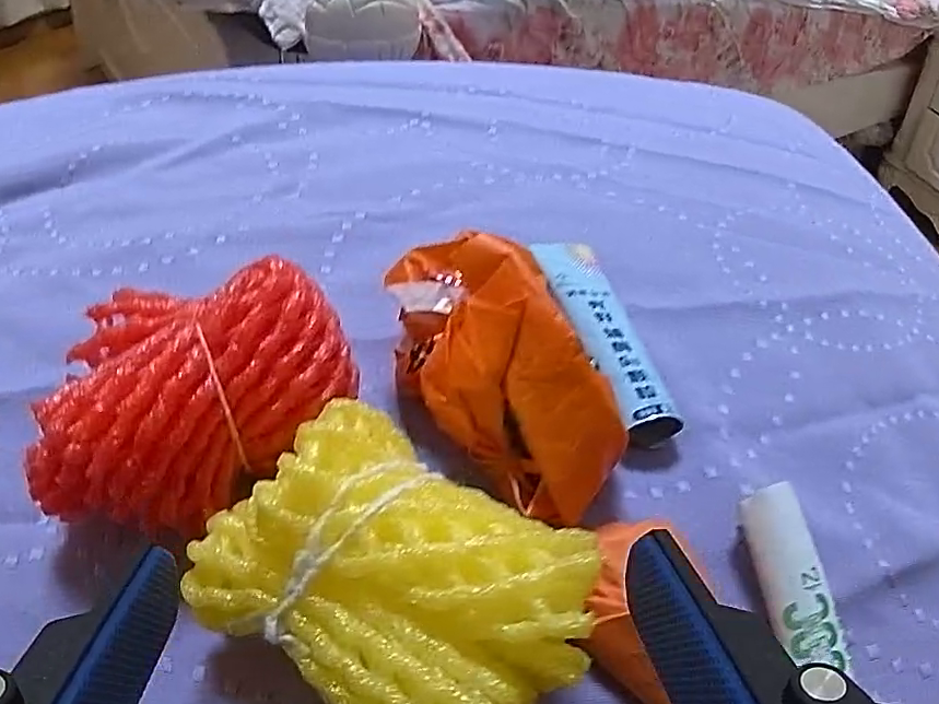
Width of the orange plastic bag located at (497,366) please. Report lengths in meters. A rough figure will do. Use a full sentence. The width across the orange plastic bag located at (497,366) works out to 0.04 meters.
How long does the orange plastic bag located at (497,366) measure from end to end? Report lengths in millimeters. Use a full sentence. At full length, the orange plastic bag located at (497,366) measures close to 79 millimeters.
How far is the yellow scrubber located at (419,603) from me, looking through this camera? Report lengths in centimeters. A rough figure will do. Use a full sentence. From the viewpoint of this photo, the yellow scrubber located at (419,603) is 10 centimeters away.
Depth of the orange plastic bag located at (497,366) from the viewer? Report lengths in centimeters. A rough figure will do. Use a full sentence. Looking through the camera, the orange plastic bag located at (497,366) is about 15 centimeters away.
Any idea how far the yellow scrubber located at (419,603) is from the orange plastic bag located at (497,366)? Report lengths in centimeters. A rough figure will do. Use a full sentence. The 3D distance between the yellow scrubber located at (419,603) and the orange plastic bag located at (497,366) comes to 6 centimeters.
